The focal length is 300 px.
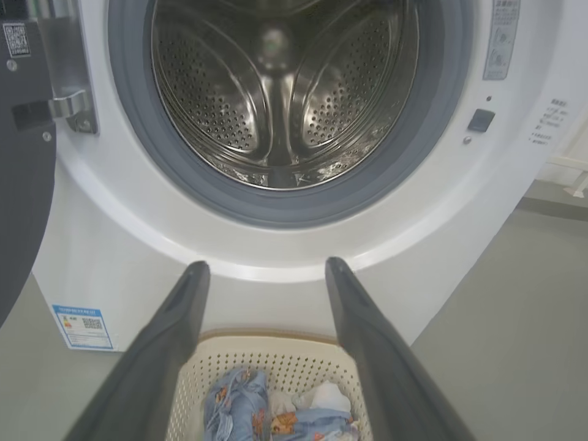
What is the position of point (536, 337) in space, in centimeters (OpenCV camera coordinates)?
(60.3, 29.2, 74.7)

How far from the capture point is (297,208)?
37.3 cm

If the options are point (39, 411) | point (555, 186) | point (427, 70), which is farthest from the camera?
point (555, 186)

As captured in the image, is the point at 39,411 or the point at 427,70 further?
the point at 39,411

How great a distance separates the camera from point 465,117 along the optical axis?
12.97 inches

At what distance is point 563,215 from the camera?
1447mm

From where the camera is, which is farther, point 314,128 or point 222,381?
point 314,128

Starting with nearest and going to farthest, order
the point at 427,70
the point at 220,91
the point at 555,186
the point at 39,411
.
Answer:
the point at 427,70 < the point at 39,411 < the point at 220,91 < the point at 555,186

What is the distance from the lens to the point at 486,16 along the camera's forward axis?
0.915 ft

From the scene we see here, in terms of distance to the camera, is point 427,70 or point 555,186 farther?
point 555,186

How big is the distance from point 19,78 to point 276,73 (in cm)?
46.4

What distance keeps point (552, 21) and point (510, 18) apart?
1.38 inches

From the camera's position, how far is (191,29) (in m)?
0.535

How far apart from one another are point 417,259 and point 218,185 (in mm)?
279

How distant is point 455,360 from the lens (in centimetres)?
64.0

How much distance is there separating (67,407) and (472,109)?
2.182 ft

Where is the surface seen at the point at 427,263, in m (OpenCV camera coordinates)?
(0.184, 0.061, 0.422)

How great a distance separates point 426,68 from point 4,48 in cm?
34.9

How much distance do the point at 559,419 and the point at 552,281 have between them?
0.545m

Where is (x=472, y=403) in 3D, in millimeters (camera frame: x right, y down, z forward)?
(340, 350, 563)

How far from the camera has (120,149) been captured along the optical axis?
0.304m

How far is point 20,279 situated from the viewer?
0.244 m

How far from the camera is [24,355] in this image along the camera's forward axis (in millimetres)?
452
